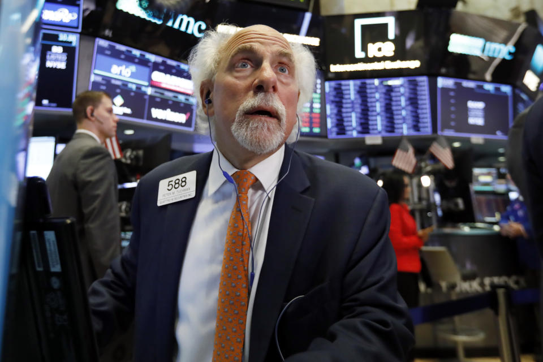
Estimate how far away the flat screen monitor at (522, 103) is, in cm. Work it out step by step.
Edge pixels: (514, 88), (515, 117)
Actual span ~ 34.7 cm
Span in the image = sqrt((515 - 514)**2 + (117 - 88)**2) = 29 px
Focal length ~ 430 px
Depth = focal length * actual span / span in the image = 430 * 34.7 / 29 = 514.5 cm
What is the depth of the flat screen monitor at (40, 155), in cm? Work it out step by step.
Edge pixels: (49, 136), (44, 179)
Actual span ~ 33.9 cm
Span in the image = sqrt((49 - 44)**2 + (179 - 136)**2) = 43 px
Depth = focal length * actual span / span in the image = 430 * 33.9 / 43 = 339.0 cm
